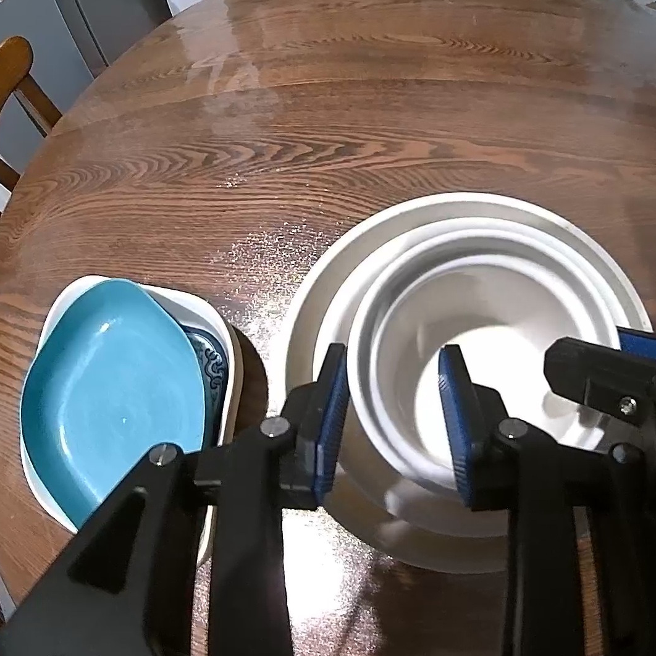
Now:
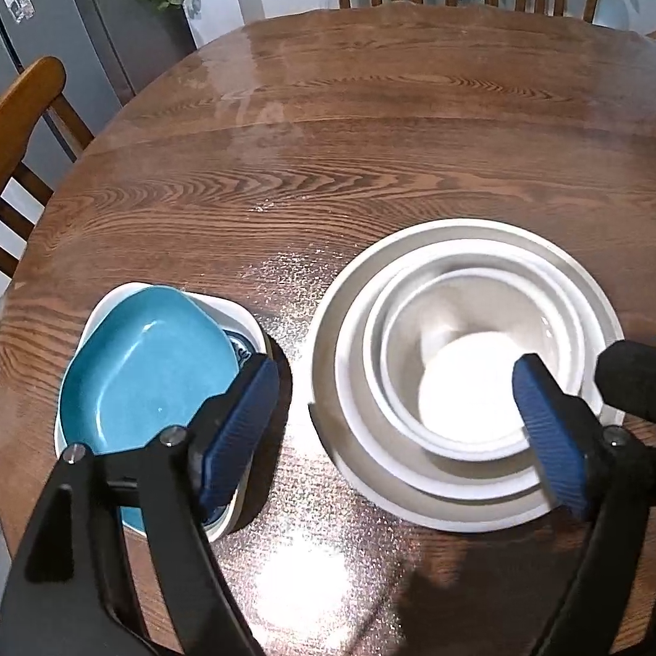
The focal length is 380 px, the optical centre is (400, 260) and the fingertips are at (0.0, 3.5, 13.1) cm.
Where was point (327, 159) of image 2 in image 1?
[305, 126]
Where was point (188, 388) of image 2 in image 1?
[152, 396]
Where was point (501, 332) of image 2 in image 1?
[510, 325]
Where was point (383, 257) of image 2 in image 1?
[372, 239]
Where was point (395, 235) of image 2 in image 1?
[384, 212]
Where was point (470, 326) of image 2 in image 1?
[475, 319]
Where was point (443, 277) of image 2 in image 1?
[442, 264]
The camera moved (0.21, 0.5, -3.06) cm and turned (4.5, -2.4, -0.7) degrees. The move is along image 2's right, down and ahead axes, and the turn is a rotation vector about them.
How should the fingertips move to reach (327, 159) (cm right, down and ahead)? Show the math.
Match in image 1: (305, 126)
Lens distortion: small
Without the rotation = (305, 126) rotated by (-4.5, 2.4, 0.7) degrees = (325, 159)
Parallax in x = 325 - 327 = -2 px, too small to triangulate
Depth by eye: about 29.3 cm
Right of the camera: about -5.8 cm
Down from the camera: about -8.2 cm
Offset = (right, down, depth) - fingertips = (-5.8, -8.2, 29.3) - (0.0, 3.5, 13.1) = (-5.8, -11.7, 16.2) cm
Is that point where the fingertips would close? no
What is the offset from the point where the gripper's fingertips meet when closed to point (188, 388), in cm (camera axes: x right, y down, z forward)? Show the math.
Match in image 1: (152, 396)
Lens distortion: too large to triangulate
Depth by eye: about 17.7 cm
Right of the camera: about -11.6 cm
Down from the camera: about 7.0 cm
Offset = (right, down, depth) - fingertips = (-11.6, 7.0, 17.7) - (0.0, 3.5, 13.1) = (-11.6, 3.5, 4.6) cm
Is that point where the fingertips would close? no
